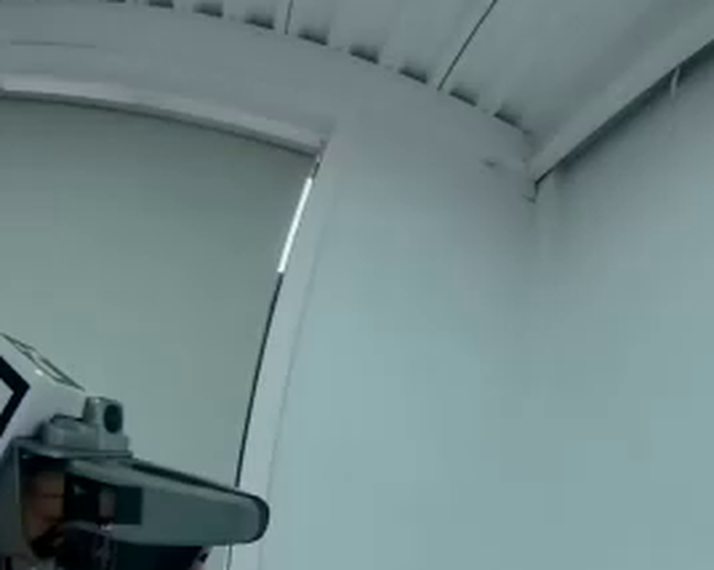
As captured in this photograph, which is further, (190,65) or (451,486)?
(190,65)

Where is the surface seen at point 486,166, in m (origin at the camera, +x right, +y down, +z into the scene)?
(0.554, -0.554, 1.788)

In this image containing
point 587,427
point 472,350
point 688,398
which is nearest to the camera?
point 688,398

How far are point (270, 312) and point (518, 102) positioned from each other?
1498 millimetres

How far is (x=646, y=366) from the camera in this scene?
1.026 metres

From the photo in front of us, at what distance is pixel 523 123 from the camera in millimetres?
1975

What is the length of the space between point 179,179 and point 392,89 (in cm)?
95.1

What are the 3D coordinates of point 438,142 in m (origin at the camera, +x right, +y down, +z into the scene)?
(0.327, -0.629, 1.765)

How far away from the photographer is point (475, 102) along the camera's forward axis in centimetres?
196.2

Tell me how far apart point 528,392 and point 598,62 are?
4.810 feet

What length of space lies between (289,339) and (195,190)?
723 mm

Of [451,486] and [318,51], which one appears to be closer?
[451,486]

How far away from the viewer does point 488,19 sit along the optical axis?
5.054ft

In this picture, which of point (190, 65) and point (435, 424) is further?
point (190, 65)

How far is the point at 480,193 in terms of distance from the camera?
5.680ft

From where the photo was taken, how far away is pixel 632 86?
4.477 feet

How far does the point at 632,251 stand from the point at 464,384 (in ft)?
2.665

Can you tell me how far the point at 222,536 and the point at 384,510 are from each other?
1229 mm

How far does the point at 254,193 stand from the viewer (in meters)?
1.668

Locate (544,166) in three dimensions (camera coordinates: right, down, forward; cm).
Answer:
(86.7, -61.4, 184.0)

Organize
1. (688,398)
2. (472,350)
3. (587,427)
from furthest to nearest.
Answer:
1. (472,350)
2. (587,427)
3. (688,398)

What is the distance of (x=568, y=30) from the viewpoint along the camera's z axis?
4.701ft

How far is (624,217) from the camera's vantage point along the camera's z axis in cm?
136.5
